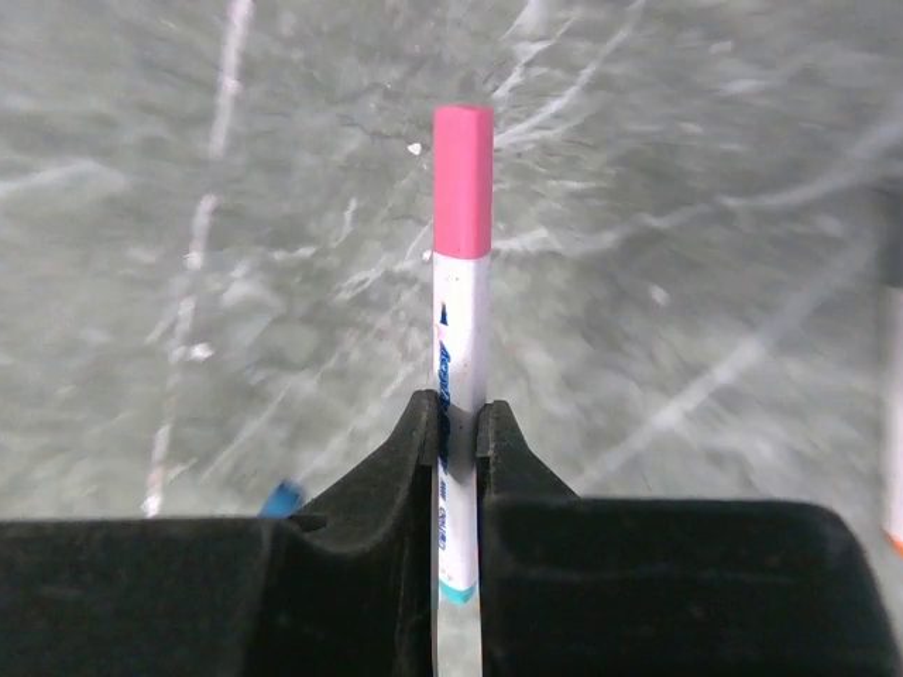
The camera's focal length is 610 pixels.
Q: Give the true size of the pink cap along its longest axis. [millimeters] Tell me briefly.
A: The actual length of the pink cap is close to 29 mm.
